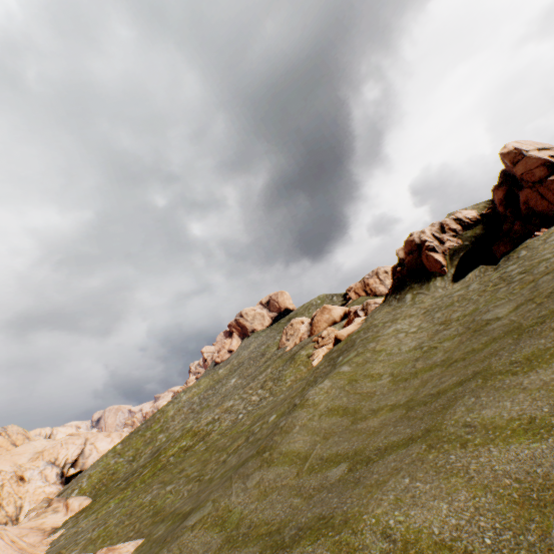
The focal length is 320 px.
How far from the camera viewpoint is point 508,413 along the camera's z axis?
6649 mm

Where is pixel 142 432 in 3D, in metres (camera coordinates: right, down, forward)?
(-30.70, 35.57, 73.99)

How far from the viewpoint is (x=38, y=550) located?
103ft

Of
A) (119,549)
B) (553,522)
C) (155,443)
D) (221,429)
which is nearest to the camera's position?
(553,522)

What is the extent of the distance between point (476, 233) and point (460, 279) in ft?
21.1

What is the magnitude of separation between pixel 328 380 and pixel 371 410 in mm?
5803

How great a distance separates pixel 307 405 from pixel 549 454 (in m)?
12.8

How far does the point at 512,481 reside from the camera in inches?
195

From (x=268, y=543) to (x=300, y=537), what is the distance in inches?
56.7

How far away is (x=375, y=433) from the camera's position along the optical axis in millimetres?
10704

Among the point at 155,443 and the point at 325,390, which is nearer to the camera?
the point at 325,390

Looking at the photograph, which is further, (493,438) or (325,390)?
(325,390)

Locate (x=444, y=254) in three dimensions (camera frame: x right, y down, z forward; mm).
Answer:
(16006, -2079, 30709)

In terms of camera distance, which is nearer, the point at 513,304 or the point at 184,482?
the point at 513,304

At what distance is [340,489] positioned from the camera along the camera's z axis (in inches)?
314

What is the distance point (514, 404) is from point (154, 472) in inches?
1768

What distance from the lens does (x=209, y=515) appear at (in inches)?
463

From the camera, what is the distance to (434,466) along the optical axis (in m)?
6.16

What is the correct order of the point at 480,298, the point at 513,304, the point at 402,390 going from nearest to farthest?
the point at 402,390 < the point at 513,304 < the point at 480,298

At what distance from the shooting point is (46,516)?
48.5 metres

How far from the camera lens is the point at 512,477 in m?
5.03

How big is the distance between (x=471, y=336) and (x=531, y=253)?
11381 millimetres

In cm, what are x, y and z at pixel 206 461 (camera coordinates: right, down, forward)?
(-594, 1563, 2747)
